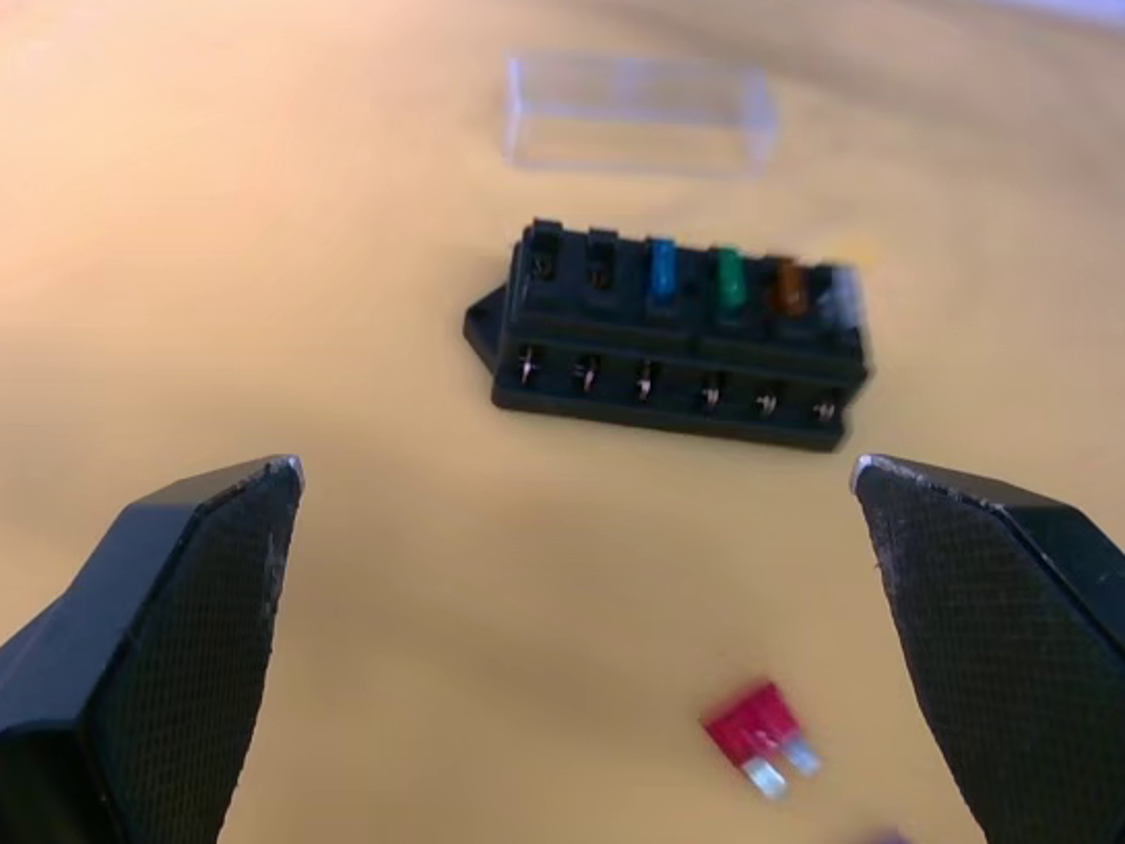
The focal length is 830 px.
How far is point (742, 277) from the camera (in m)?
0.207
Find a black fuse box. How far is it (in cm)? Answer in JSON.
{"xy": [651, 333], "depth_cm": 20.3}
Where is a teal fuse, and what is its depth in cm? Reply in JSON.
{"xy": [733, 291], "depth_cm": 20.4}
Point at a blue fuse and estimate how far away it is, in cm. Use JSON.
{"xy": [663, 250], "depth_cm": 21.0}
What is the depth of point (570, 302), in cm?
20.5
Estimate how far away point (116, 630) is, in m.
0.061
